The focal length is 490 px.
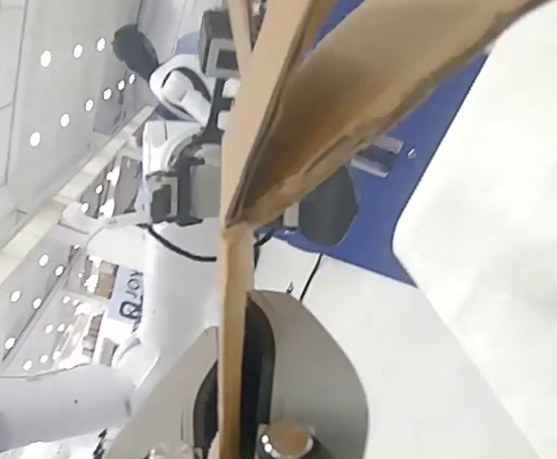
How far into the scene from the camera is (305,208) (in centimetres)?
35.2

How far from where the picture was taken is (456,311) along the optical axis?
52.4cm

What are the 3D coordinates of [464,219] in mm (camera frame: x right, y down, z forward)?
(209, -10, 579)

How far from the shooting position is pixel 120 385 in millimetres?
642

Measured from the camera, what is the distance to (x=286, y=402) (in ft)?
0.306

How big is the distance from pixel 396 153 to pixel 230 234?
4.221ft

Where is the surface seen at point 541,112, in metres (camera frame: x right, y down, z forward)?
(0.260, -0.113, 0.535)

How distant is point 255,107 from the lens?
93 mm

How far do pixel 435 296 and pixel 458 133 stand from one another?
0.219m

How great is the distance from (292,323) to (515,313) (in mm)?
403

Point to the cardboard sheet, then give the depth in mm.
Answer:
(234, 378), 98 mm

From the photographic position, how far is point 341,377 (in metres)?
0.098

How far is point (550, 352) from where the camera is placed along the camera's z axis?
399 millimetres

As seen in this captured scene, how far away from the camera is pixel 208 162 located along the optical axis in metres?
0.363
